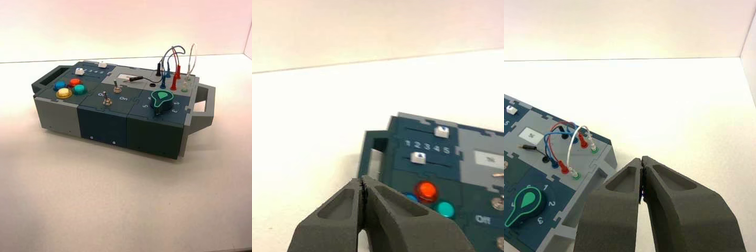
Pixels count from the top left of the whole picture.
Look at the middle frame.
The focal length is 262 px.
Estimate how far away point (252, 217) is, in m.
0.411
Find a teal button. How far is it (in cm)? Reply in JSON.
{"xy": [445, 208], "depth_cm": 33.9}
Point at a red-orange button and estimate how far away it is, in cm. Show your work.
Position in the image: (427, 191)
Edge pixels: (415, 192), (437, 192)
Size in the image = 437 − 415 = 22 px
True size ≈ 3.0 cm
Depth = focal length × true size ÷ size in the image = 262 × 3.0 ÷ 22 = 35.7 cm
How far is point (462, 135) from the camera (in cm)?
41.7
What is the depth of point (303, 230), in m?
0.080
